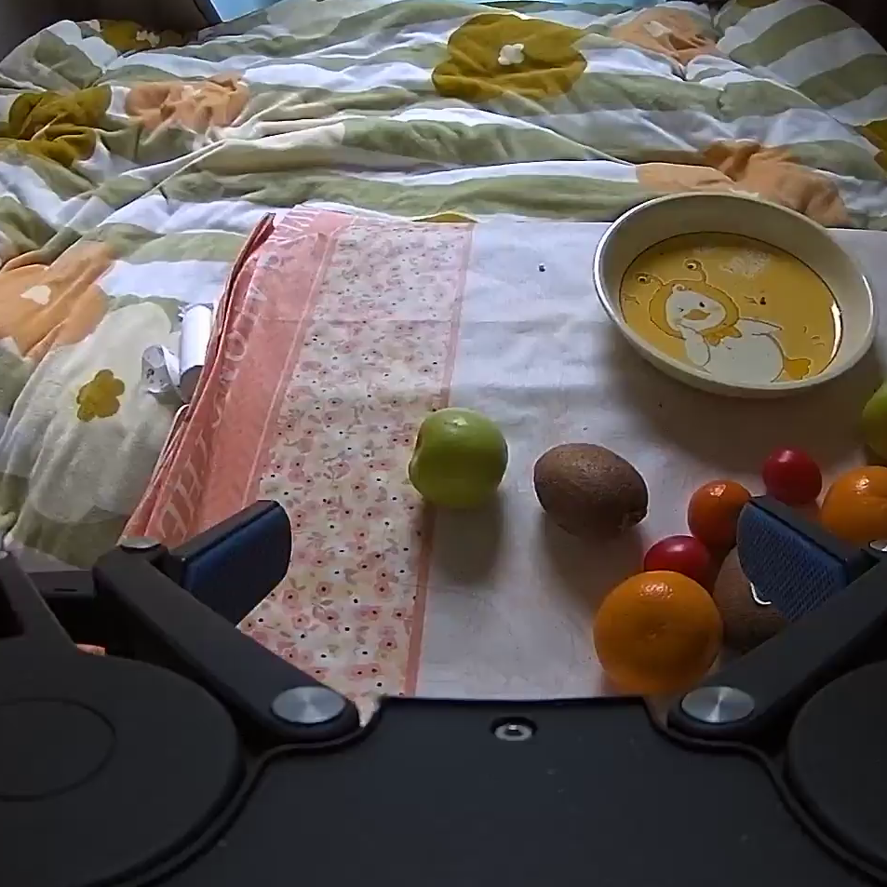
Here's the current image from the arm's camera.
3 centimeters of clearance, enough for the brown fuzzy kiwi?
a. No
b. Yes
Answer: a.
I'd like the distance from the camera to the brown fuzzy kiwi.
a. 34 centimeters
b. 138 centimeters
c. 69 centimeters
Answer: a.
